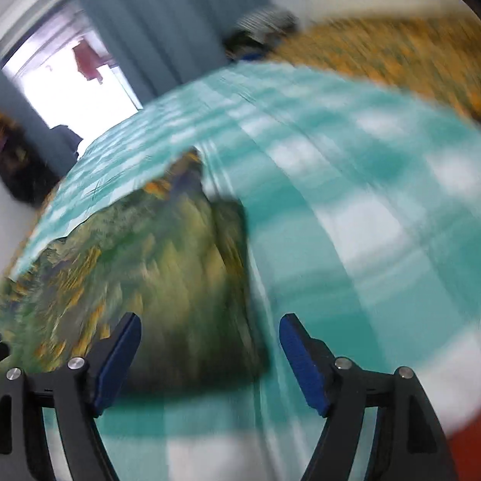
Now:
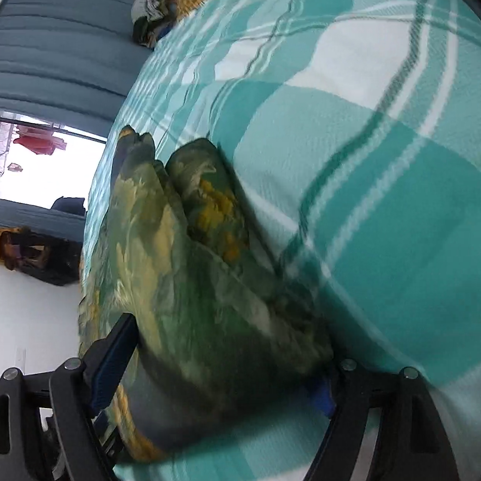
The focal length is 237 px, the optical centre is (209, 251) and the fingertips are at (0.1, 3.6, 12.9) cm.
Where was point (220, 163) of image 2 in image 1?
[241, 228]
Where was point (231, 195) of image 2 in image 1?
[241, 258]
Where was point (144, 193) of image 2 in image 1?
[203, 226]
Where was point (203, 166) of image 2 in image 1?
[233, 225]
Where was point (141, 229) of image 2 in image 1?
[200, 253]
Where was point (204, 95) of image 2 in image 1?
[256, 164]
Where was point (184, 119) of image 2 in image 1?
[227, 165]
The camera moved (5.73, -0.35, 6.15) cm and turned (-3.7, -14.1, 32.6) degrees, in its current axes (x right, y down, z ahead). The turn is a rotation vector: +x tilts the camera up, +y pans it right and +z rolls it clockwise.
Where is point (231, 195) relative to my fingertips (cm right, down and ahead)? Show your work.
In image 1: (241, 258)
Lens distortion: small
Without the rotation = (241, 258) rotated by (3.7, 14.1, -32.6) degrees = (295, 207)
Disparity in x = 295 - 231 = 64 px
Pixels from centre = 295 - 209 = 86 px
Depth = (focal length * move right - pixels from centre * move ahead) / disparity = (237 * 5.73 - 86 * 6.15) / 64 = (1358.01 - 528.9) / 64 = 829.11 / 64 = 13.0 cm
Right of the camera = (x - centre x) * depth / focal length = (231 - 209) * 13.0 / 237 = 1.2 cm
Down from the camera = (y - centre y) * depth / focal length = (195 - 251) * 13.0 / 237 = -3.1 cm
From the fingertips = (right, down, depth) - fingertips = (1.2, -3.1, 13.0) - (0.1, 3.6, 12.9) = (1.1, -6.7, 0.1) cm
Between the fingers? no
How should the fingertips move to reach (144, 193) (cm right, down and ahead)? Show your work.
In image 1: (203, 226)
Lens distortion: small
Without the rotation = (203, 226) rotated by (3.7, 14.1, -32.6) degrees = (242, 202)
Disparity in x = 242 - 144 = 98 px
Pixels from centre = 242 - 209 = 33 px
Depth = (focal length * move right - pixels from centre * move ahead) / disparity = (237 * 5.73 - 33 * 6.15) / 98 = (1358.01 - 202.95) / 98 = 1155.06 / 98 = 11.8 cm
Right of the camera: about -3.4 cm
Down from the camera: about -3.1 cm
From the fingertips = (right, down, depth) - fingertips = (-3.4, -3.1, 11.8) - (0.1, 3.6, 12.9) = (-3.5, -6.7, -1.1) cm
Between the fingers? no
